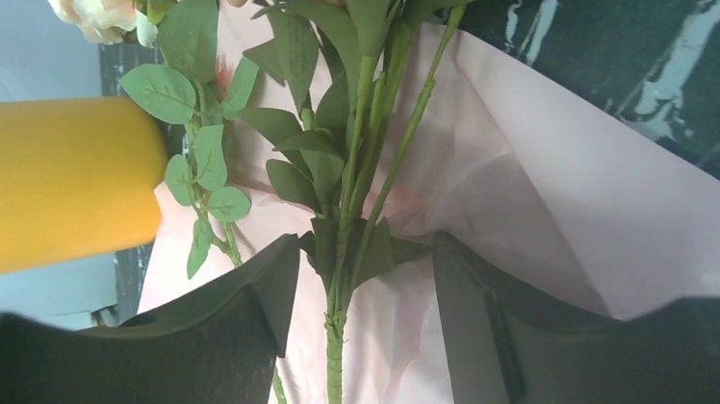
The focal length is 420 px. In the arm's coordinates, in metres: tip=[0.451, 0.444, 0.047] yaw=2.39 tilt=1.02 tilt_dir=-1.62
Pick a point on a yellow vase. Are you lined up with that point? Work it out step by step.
Yellow vase: pixel (65, 157)
Where the gripper would land if lowered straight down: (366, 241)
Offset right in the image ~ -0.223 m
Offset up in the image ~ 0.020 m
Image right, in the arm's axes = (cos(yaw), sin(yaw)) = (cos(2.39), sin(2.39)) = (-0.731, 0.683)
Image up, in the arm's axes = (-sin(yaw), cos(yaw)) = (-0.683, -0.731)
Move = offset right * image right + offset up * image up = -0.223 * (-0.731, 0.683) + 0.020 * (-0.683, -0.731) = (0.149, -0.167) m
Target = tip + move = (0.451, 0.444) + (0.149, -0.167) = (0.600, 0.277) m
Length of the move = sqrt(0.149**2 + (-0.167)**2) = 0.224 m
Lined up (within 0.02 m)? 0.224 >= 0.02, so no
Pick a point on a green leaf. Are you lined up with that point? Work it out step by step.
Green leaf: pixel (159, 88)
Where the gripper would land if lowered straight down: (366, 241)
Offset right in the image ~ -0.128 m
Offset up in the image ~ 0.060 m
Image right, in the arm's axes = (cos(yaw), sin(yaw)) = (cos(2.39), sin(2.39)) = (-0.731, 0.683)
Image up, in the arm's axes = (-sin(yaw), cos(yaw)) = (-0.683, -0.731)
Move = offset right * image right + offset up * image up = -0.128 * (-0.731, 0.683) + 0.060 * (-0.683, -0.731) = (0.053, -0.131) m
Target = tip + move = (0.451, 0.444) + (0.053, -0.131) = (0.504, 0.313) m
Length of the move = sqrt(0.053**2 + (-0.131)**2) = 0.141 m
Lined up (within 0.02 m)? 0.141 >= 0.02, so no
